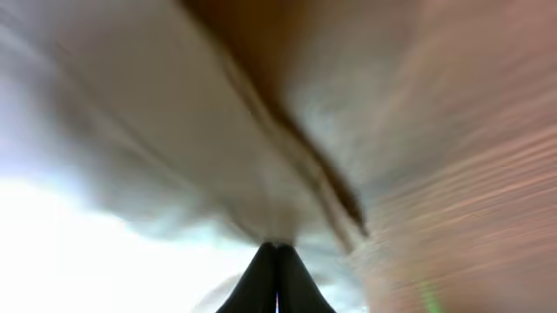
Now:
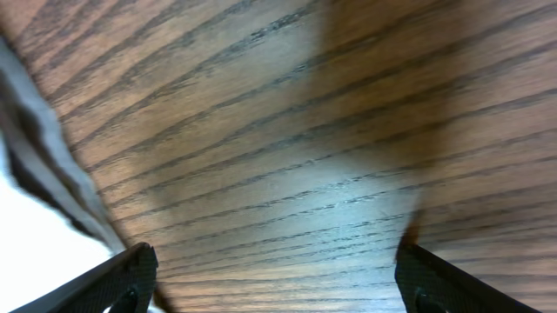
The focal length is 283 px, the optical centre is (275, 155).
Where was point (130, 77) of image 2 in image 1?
out of view
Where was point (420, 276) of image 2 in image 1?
on the gripper
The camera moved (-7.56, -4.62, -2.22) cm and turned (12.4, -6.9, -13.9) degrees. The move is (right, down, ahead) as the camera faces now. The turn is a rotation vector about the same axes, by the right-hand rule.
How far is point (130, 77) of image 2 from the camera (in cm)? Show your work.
Match in image 1: out of view, so can't triangulate
Depth ≈ 8.3 cm
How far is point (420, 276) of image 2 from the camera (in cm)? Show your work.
Match in image 1: it moves with the camera, so can't triangulate
Depth ≈ 8.0 cm
